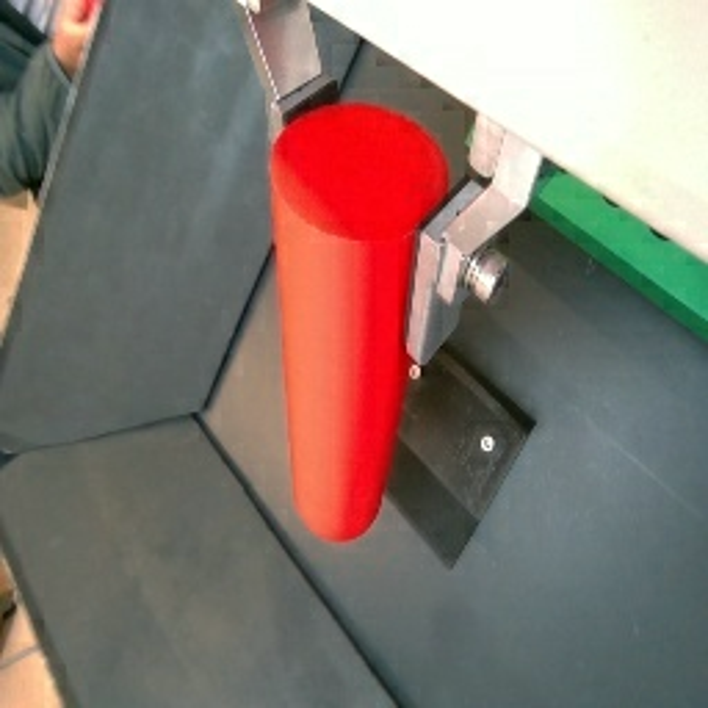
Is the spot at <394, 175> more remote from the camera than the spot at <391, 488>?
No
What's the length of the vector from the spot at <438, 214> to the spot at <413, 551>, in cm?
32.9
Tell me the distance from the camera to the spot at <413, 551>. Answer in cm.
39.0
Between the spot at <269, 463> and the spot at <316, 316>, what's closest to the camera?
spot at <316, 316>
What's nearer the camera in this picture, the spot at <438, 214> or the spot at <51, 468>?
spot at <438, 214>
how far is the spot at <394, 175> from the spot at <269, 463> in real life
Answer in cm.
38.5
